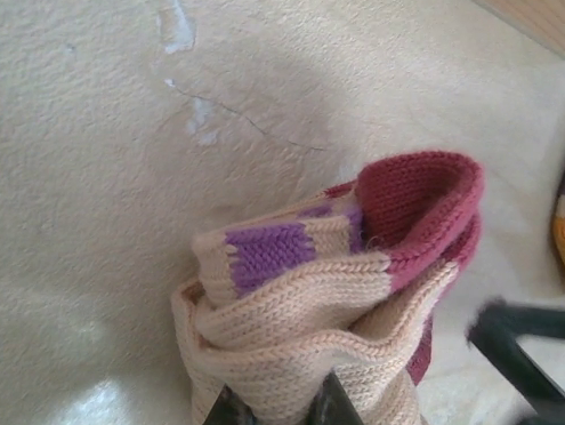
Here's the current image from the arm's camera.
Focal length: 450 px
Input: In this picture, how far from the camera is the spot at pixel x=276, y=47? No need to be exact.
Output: Roughly 114 mm.
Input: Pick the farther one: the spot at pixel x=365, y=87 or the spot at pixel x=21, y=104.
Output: The spot at pixel x=365, y=87.
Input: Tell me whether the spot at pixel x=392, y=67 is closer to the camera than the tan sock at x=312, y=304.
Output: No.
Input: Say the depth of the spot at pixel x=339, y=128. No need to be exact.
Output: Roughly 133 mm.
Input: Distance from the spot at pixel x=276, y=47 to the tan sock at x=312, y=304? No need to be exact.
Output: Roughly 71 mm.
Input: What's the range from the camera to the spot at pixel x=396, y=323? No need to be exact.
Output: Roughly 76 mm.
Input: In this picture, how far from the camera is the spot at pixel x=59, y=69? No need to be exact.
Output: Roughly 84 mm.
